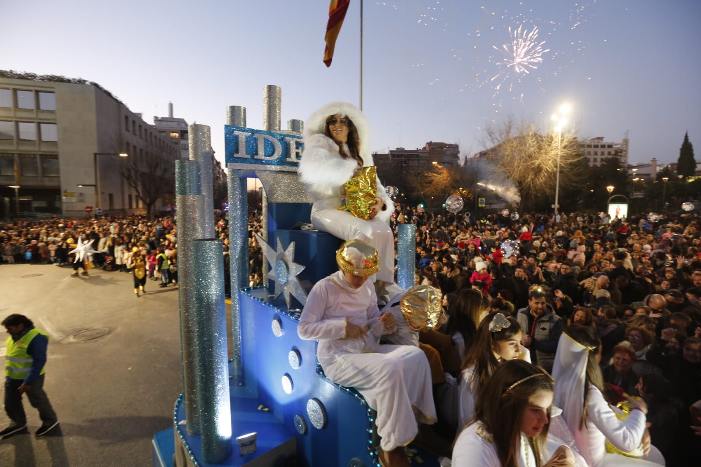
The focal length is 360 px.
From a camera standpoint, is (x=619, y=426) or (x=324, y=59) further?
(x=324, y=59)

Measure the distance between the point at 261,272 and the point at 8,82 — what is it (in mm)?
36113

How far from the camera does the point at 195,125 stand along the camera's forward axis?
3961 millimetres

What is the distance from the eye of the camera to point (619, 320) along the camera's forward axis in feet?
15.8

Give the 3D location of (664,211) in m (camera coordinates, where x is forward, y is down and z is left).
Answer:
(30.19, -1.83, -26.46)

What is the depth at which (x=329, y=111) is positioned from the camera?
397cm

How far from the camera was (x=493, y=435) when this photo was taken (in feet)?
5.21

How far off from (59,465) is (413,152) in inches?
2607

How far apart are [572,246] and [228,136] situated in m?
11.4

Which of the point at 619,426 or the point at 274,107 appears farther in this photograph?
the point at 274,107

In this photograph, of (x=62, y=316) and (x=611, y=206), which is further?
(x=611, y=206)

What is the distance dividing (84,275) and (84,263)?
56 cm

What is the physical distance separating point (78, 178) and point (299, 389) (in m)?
36.9

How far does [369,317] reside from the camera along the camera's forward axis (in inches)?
116

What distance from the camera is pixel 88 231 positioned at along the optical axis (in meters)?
20.4

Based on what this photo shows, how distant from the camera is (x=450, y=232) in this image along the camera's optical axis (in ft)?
50.4

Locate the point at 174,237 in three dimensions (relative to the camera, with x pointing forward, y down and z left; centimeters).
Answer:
(1492, 16, 734)

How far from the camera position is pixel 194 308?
297 cm

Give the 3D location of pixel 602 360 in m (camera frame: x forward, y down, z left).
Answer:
(4.38, 1.56, -3.08)

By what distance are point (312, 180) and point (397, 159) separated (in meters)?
53.6

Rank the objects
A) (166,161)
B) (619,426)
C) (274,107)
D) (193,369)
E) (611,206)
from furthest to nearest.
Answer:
1. (166,161)
2. (611,206)
3. (274,107)
4. (193,369)
5. (619,426)

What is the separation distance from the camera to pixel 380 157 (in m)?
52.1

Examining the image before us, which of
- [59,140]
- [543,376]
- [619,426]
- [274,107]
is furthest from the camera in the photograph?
[59,140]
